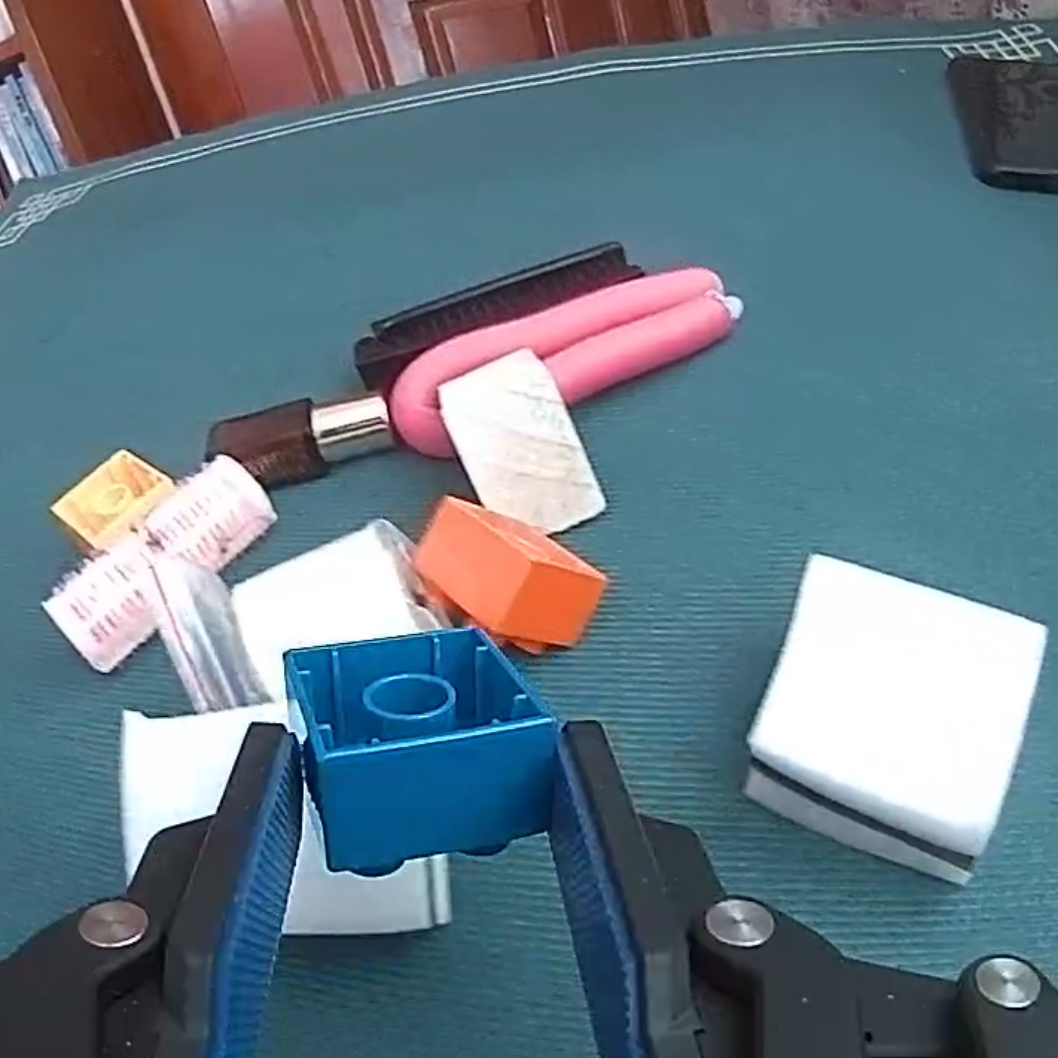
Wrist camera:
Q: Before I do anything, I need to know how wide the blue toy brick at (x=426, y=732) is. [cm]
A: 3.1 centimeters
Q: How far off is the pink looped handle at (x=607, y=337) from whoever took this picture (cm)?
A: 26.8 centimeters
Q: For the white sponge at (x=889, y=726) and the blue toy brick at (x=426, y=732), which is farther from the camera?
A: the white sponge
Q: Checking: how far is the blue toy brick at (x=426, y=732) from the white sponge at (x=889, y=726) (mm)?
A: 91 millimeters
